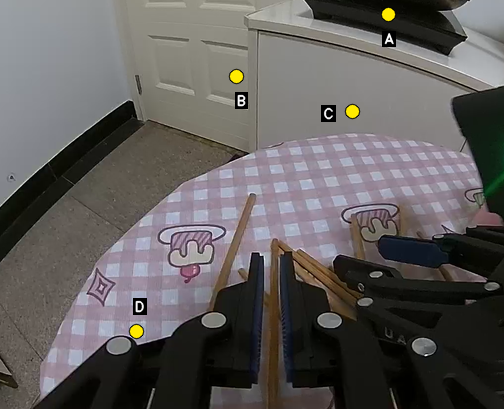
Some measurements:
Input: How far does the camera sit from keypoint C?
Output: roughly 467 millimetres
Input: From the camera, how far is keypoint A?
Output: roughly 373 millimetres
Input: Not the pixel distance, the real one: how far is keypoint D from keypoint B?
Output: roughly 1120 millimetres
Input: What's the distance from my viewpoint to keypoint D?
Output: roughly 187 millimetres
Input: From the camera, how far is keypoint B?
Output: roughly 1138 millimetres
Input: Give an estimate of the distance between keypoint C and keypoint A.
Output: roughly 174 millimetres
